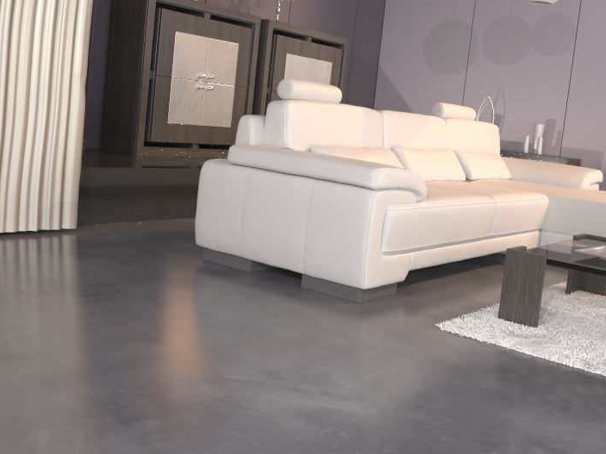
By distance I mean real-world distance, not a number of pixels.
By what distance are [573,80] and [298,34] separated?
8.02 ft

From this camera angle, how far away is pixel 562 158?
6.20m

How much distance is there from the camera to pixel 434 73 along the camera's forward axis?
7.33 metres

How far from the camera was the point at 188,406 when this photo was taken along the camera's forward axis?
1817 millimetres

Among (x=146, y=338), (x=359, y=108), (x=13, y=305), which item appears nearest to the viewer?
(x=146, y=338)

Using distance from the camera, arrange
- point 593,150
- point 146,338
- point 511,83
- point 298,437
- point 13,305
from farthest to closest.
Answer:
point 511,83, point 593,150, point 13,305, point 146,338, point 298,437

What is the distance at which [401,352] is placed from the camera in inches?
93.9

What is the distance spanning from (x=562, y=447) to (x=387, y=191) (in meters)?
1.34

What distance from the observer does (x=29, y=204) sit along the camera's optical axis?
359 centimetres

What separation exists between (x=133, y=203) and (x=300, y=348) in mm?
2208

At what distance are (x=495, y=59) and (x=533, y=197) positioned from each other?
127 inches

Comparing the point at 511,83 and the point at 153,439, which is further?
the point at 511,83

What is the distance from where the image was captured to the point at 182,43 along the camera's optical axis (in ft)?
16.7

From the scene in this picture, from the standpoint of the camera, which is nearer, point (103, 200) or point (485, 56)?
point (103, 200)

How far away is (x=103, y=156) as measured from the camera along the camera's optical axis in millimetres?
4750

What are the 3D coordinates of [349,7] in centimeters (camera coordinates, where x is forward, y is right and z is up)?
(717, 44, 210)

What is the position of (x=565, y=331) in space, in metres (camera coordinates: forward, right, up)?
(2.79, 0.96, -0.38)

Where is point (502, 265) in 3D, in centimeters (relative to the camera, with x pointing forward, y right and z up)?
(409, 107, -21)

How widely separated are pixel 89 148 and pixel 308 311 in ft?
9.65

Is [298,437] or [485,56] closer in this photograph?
[298,437]

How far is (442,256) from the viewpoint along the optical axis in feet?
11.1

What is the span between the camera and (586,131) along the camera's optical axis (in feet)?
21.2

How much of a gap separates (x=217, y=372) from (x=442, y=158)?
8.63 ft
